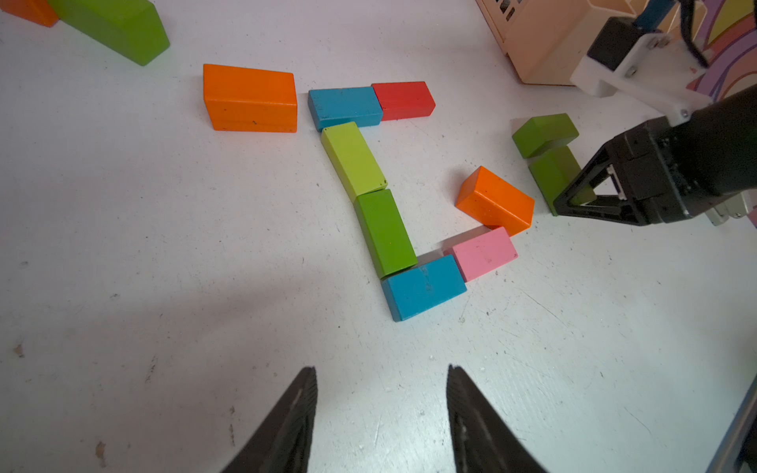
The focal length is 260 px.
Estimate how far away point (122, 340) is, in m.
0.142
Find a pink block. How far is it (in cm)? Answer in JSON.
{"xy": [487, 252], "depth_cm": 21.9}
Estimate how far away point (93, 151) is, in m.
0.169
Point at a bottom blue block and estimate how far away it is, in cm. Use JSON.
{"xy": [416, 289], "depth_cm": 18.9}
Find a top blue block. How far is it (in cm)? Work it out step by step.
Pixel: (337, 105)
Edges: (310, 111), (379, 103)
Span in the image = sqrt((379 - 310)**2 + (111 - 103)**2) = 69 px
Physical span ~ 6.1 cm
Depth = focal length * physical span / span in the image = 260 * 6.1 / 69 = 23.0 cm
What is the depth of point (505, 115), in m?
0.314
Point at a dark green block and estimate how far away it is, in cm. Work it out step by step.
Pixel: (390, 247)
Edges: (370, 192), (398, 270)
Span in the image = sqrt((398 - 370)**2 + (270 - 192)**2) = 83 px
Physical span ~ 6.0 cm
Depth = focal length * physical span / span in the image = 260 * 6.0 / 83 = 18.8 cm
